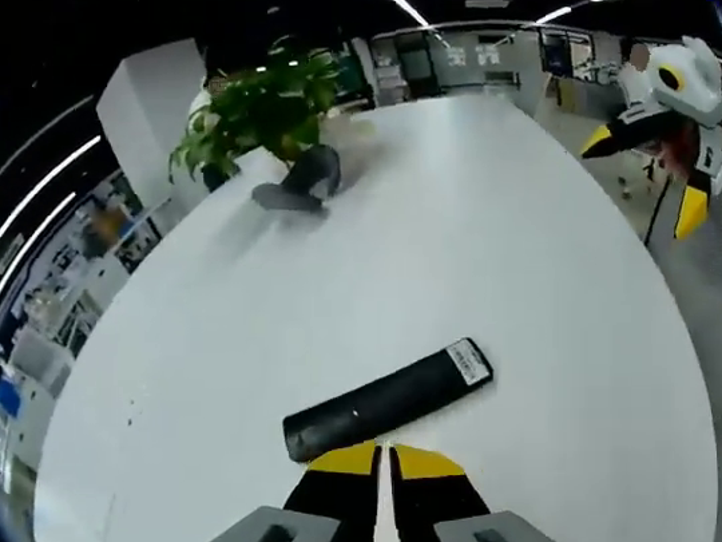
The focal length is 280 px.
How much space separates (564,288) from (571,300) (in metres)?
0.015

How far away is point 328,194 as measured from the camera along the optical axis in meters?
0.489

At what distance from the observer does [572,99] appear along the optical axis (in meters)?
2.837

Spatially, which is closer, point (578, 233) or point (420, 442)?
point (420, 442)

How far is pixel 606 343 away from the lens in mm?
151

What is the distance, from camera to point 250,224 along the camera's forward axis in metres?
0.530

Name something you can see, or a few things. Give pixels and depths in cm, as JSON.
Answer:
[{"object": "long black bar-shaped remote control", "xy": [389, 398], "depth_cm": 16.8}, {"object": "green leafy potted plant", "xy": [257, 109], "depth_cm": 40.9}, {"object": "large white oval table", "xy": [520, 266], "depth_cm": 23.7}]

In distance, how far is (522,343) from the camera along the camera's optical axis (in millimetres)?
181

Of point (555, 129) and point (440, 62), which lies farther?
point (440, 62)

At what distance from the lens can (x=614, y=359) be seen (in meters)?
0.139

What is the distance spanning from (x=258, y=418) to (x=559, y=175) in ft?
1.636

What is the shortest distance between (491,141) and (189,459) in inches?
27.91

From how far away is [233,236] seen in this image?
519 mm

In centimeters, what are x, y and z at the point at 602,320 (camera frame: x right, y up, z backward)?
(19.4, -3.4, -16.5)

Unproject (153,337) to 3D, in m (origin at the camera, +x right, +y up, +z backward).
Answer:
(-0.341, -0.094, -0.359)

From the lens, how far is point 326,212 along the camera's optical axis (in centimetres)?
44.6

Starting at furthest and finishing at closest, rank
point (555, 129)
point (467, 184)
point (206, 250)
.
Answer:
point (555, 129), point (206, 250), point (467, 184)

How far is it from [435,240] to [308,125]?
1.060ft
